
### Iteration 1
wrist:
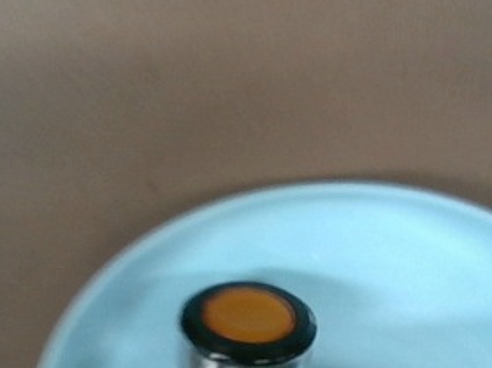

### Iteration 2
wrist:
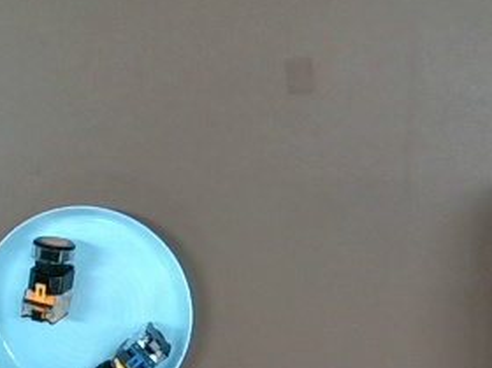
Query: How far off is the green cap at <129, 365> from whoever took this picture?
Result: around 0.547m
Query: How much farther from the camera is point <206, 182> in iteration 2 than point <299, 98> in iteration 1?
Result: 0.400m
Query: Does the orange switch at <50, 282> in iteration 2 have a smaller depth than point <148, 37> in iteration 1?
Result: no
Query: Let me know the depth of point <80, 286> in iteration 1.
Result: around 0.208m
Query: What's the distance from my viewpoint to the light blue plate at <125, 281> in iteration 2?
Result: around 0.583m
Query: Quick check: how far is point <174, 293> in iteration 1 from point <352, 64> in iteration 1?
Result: around 0.083m
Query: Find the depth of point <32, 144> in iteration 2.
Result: around 0.586m
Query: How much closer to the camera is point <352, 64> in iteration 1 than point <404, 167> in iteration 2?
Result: 0.402m
